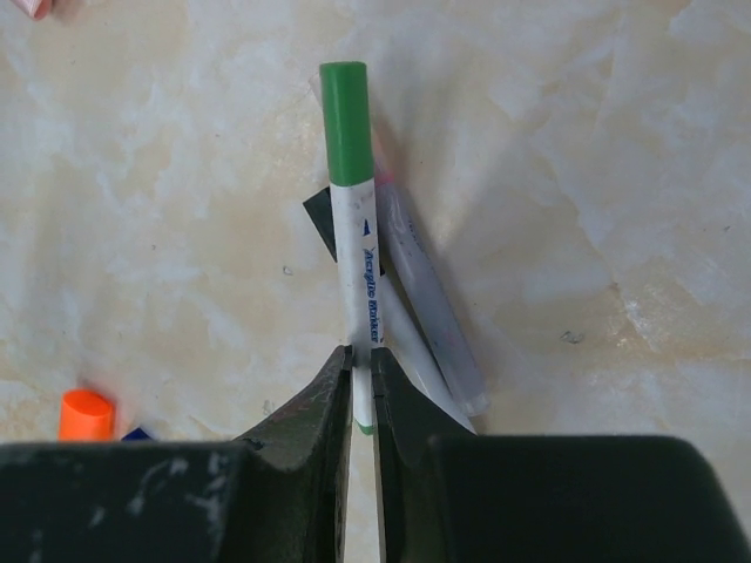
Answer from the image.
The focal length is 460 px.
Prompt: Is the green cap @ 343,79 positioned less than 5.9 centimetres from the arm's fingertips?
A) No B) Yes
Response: A) No

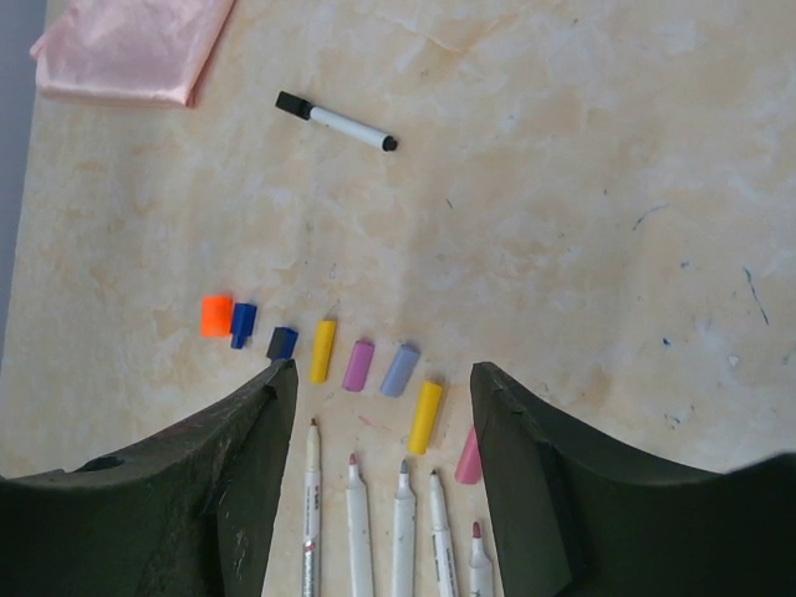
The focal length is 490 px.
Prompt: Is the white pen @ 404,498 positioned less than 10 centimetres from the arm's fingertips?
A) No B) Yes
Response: A) No

